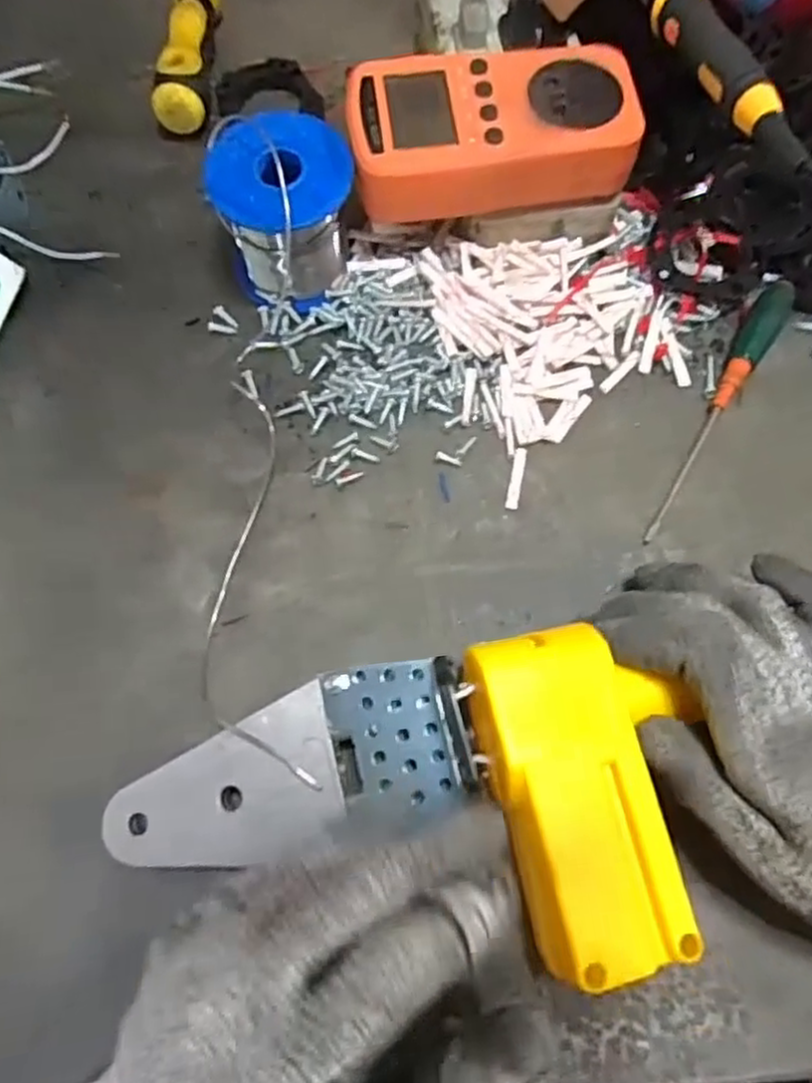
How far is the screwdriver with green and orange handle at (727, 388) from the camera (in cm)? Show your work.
Edges: (794, 294), (642, 541)
Real size ≈ 13.6 cm
Size in the image = √((794 - 642)² + (541 - 294)²) = 290 px
Focal length ≈ 720 px
Depth = focal length × real size / size in the image = 720 × 13.6 / 290 = 33.8 cm
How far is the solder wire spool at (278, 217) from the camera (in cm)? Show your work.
Edges: (274, 109), (274, 300)
Real size ≈ 8.9 cm
Size in the image = 300 - 109 = 191 px
Depth = focal length × real size / size in the image = 720 × 8.9 / 191 = 33.5 cm
